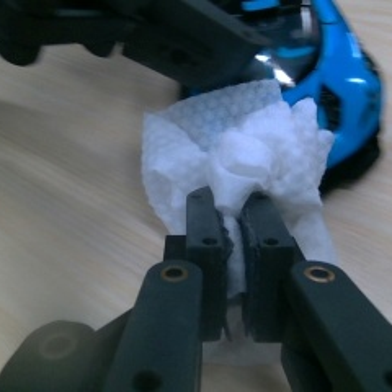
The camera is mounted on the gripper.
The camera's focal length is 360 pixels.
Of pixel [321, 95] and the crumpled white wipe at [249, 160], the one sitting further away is pixel [321, 95].
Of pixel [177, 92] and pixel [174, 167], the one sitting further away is pixel [177, 92].
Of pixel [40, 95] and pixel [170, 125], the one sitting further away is pixel [40, 95].
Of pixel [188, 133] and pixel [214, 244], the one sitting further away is pixel [188, 133].
